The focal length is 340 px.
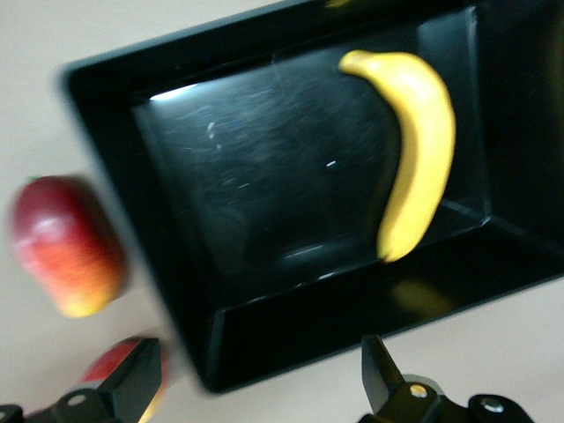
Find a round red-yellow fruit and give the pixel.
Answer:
(113, 363)

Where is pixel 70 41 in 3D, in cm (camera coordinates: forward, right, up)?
(26.4, -16.7, 13.5)

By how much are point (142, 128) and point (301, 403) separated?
0.345 meters

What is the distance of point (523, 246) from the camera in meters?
0.307

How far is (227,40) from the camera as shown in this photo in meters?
0.215

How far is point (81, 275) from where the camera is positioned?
0.865ft

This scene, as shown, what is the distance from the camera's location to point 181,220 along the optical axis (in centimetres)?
31.2

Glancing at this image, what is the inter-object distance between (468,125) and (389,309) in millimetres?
190

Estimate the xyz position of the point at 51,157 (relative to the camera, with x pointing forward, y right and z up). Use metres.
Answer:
(0.285, -0.197, 0.049)

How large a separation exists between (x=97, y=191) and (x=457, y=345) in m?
0.426

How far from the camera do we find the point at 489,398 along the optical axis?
3.82 inches

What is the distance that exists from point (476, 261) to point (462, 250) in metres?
0.022

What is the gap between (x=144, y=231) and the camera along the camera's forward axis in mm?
236

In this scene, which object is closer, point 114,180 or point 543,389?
point 114,180

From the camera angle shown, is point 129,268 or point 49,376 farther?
point 49,376

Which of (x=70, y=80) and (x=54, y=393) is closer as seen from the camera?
(x=70, y=80)

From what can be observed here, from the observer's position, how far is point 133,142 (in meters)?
0.262

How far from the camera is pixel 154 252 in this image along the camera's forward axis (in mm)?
241
